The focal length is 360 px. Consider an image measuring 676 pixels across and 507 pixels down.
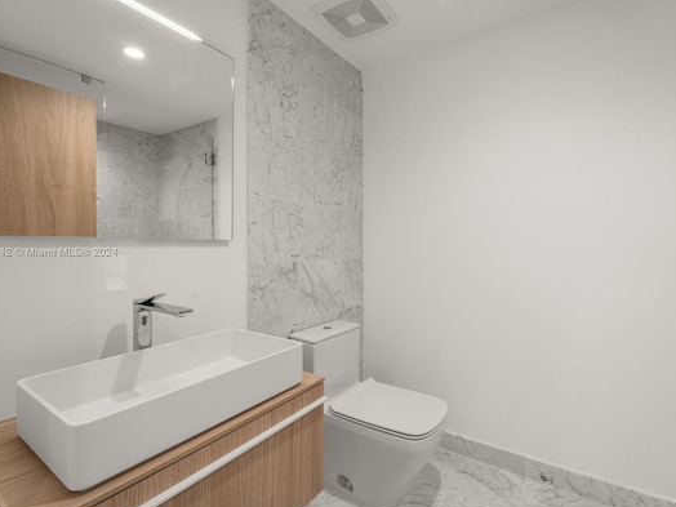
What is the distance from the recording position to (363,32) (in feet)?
6.57

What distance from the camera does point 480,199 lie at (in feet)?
6.44

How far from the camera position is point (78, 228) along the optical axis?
1180mm

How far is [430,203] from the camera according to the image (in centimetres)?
215

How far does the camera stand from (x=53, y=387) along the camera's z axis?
102cm

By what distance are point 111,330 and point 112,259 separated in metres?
0.24

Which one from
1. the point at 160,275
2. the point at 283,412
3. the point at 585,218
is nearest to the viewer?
the point at 283,412

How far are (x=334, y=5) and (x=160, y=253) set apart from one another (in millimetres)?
1442

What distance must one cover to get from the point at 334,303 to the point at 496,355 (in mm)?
969

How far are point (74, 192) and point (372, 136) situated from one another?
1729 mm

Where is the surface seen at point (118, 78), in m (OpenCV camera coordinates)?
(-0.75, -0.60, 1.29)

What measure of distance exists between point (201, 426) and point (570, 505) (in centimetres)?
177

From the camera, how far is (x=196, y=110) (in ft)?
4.98

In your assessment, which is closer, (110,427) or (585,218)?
(110,427)

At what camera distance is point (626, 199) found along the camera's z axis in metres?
1.55

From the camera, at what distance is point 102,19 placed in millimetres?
1235

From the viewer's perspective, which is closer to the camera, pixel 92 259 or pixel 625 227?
pixel 92 259

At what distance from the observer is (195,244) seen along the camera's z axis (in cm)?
152

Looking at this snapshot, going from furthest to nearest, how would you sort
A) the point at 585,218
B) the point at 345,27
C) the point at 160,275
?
the point at 345,27, the point at 585,218, the point at 160,275

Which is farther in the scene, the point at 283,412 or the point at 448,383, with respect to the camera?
the point at 448,383

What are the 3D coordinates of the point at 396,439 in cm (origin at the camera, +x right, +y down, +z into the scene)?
(25, 79, 150)

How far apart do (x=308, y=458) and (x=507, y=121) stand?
186cm

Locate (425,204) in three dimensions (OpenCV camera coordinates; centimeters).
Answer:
(54, -30, 217)
